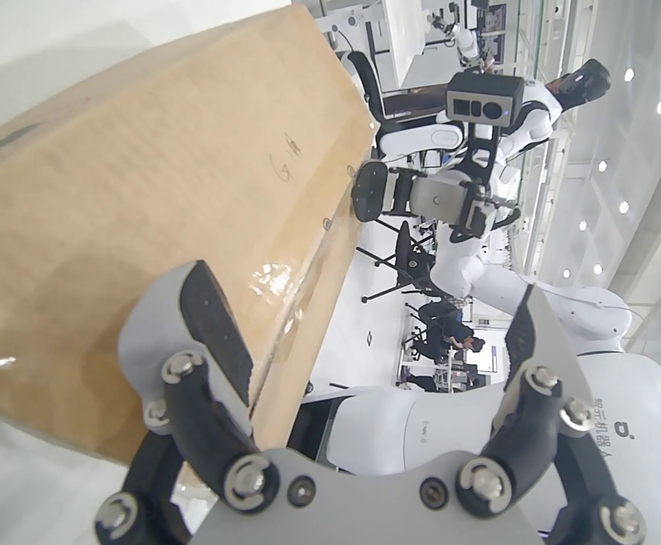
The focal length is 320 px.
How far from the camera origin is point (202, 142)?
152 mm

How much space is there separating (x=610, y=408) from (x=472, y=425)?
206mm

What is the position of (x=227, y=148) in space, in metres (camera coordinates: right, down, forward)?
(-0.052, -0.063, 0.164)

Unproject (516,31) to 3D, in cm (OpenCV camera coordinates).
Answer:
(330.8, -435.6, 508.1)

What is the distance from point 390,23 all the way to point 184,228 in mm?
1533

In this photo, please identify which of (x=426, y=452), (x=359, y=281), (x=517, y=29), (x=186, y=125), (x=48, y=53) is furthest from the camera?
(x=517, y=29)

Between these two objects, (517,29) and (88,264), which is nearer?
(88,264)

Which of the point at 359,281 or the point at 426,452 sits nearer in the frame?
the point at 426,452

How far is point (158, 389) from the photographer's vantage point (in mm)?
86

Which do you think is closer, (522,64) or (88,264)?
(88,264)

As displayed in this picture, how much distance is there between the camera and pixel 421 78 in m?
2.771

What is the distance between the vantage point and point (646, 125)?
14.284ft

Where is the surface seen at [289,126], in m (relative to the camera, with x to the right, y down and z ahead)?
(-0.027, -0.097, 0.211)

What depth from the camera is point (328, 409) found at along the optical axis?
28.58 inches

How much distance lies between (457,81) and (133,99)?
265 mm

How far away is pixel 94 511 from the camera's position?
0.915ft

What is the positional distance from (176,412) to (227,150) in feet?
0.430

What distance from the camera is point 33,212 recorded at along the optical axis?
10.3 centimetres

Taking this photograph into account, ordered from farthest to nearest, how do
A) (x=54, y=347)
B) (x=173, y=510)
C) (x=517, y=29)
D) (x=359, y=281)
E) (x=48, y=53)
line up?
(x=517, y=29), (x=359, y=281), (x=48, y=53), (x=54, y=347), (x=173, y=510)

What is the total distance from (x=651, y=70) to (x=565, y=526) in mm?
7226

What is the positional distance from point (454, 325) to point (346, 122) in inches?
176.44

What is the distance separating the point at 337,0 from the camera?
190.8 centimetres

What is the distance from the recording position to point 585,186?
5672 millimetres
